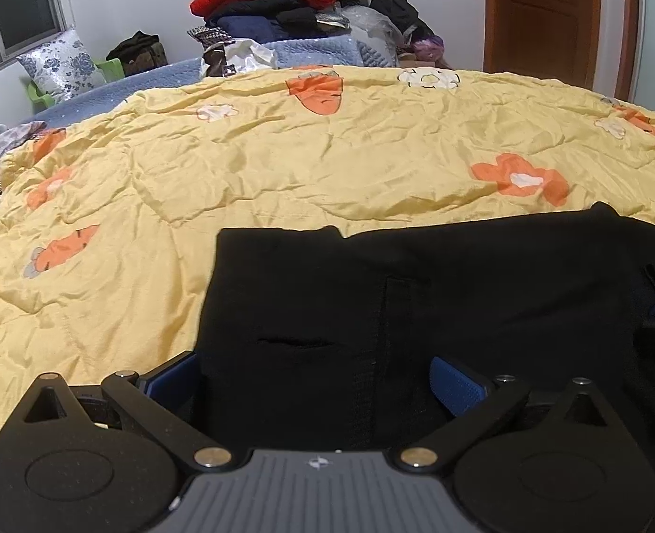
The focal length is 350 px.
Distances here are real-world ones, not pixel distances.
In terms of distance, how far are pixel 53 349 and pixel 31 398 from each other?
0.159 metres

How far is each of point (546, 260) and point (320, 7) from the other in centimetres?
182.1

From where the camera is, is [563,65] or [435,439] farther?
[563,65]

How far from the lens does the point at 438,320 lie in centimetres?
17.1

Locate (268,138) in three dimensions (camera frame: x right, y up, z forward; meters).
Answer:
(-0.063, 0.138, 0.359)

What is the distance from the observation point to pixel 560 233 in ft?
0.660

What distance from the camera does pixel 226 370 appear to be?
153mm

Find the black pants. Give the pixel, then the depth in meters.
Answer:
(416, 296), 0.181 meters

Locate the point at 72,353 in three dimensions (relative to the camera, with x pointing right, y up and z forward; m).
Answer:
(-0.165, -0.056, 0.179)

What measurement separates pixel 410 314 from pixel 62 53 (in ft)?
7.454

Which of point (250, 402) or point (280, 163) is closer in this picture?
point (250, 402)

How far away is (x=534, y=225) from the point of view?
0.680 feet

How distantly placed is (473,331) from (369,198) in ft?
0.421

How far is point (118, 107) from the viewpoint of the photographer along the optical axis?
516 mm

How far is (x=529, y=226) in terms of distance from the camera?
0.206 metres

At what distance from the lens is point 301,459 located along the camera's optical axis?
0.060 m

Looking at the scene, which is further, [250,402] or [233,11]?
[233,11]

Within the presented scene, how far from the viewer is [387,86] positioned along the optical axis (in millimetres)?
468
